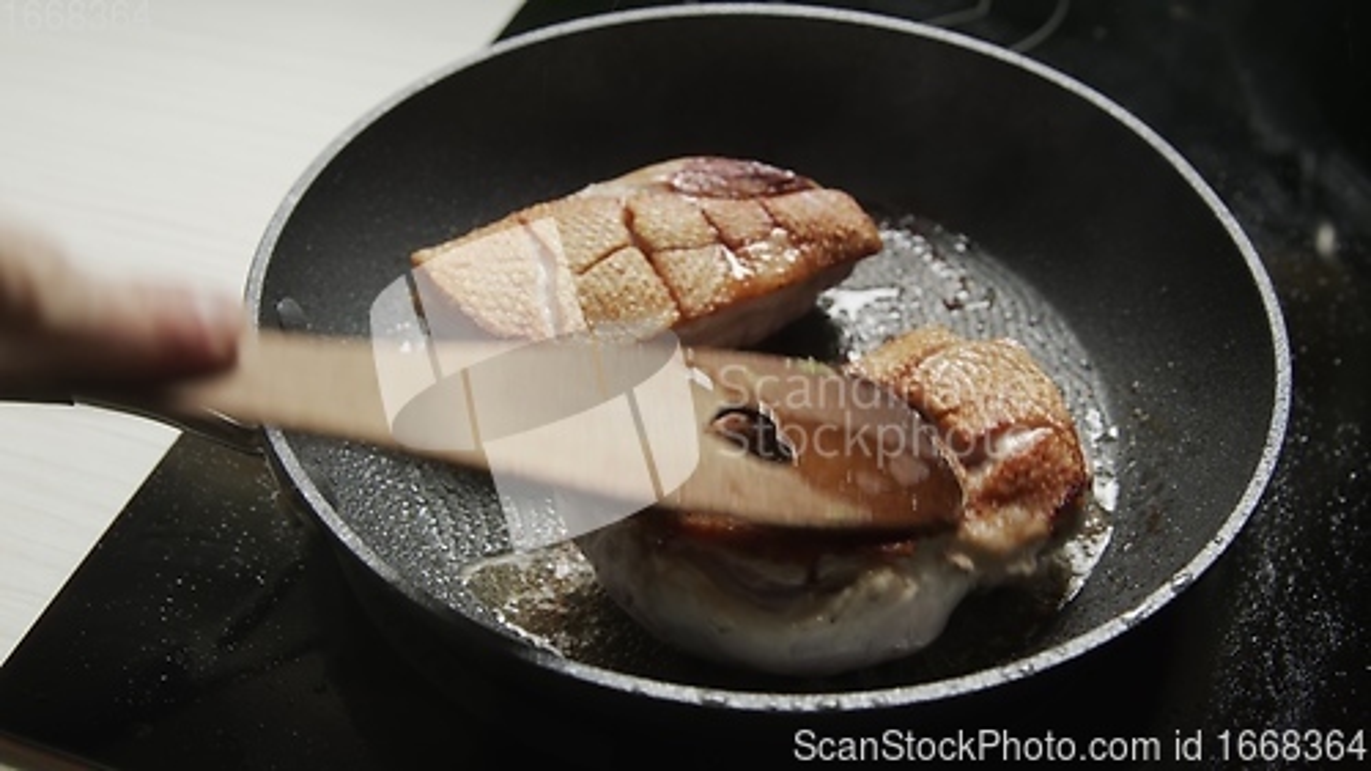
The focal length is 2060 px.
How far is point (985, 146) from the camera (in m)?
0.708
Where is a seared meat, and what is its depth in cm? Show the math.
Position in the image: (867, 572)
Edge pixels: (653, 632), (1070, 423)
Size in the image = sqrt((1070 - 653)**2 + (632 - 423)**2) = 466 px
True size ~ 12.2 cm
Distance = focal length * true size / size in the image = 2060 * 12.2 / 466 = 53.9 cm
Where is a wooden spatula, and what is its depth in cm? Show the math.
Position in the image: (728, 473)
Edge pixels: (78, 399), (950, 473)
Size in the image = sqrt((950 - 78)**2 + (473 - 399)**2) = 875 px
True size ~ 22.5 cm
Distance = focal length * true size / size in the image = 2060 * 22.5 / 875 = 53.0 cm
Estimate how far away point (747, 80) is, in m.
0.727
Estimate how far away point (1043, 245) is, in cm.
69.8
